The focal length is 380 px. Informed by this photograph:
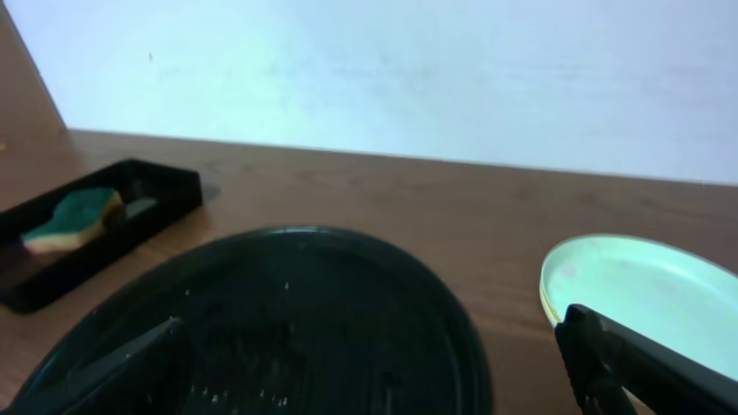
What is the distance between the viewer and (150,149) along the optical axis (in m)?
0.760

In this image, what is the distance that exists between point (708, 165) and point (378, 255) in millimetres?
489

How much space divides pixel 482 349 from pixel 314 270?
189 millimetres

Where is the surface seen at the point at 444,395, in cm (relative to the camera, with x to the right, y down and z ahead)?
(6.0, 14.4, 28.1)

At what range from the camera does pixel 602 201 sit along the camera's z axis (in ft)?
1.636

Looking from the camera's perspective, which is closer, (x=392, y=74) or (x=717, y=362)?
(x=717, y=362)

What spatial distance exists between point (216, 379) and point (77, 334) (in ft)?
0.470

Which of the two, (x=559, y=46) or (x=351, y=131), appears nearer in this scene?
(x=559, y=46)

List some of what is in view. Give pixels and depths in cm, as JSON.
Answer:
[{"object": "top plate", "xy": [646, 287], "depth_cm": 35.2}]

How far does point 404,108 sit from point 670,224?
392 millimetres

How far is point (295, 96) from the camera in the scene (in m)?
0.663

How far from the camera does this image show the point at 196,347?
333 millimetres

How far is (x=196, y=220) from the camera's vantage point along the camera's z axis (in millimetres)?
518

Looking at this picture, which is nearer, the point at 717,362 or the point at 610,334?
the point at 610,334

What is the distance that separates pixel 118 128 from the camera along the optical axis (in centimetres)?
85.4

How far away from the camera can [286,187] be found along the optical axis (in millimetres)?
584

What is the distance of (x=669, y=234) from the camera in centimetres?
43.3

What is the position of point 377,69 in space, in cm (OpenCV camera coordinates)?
(1.9, -21.6, 59.3)
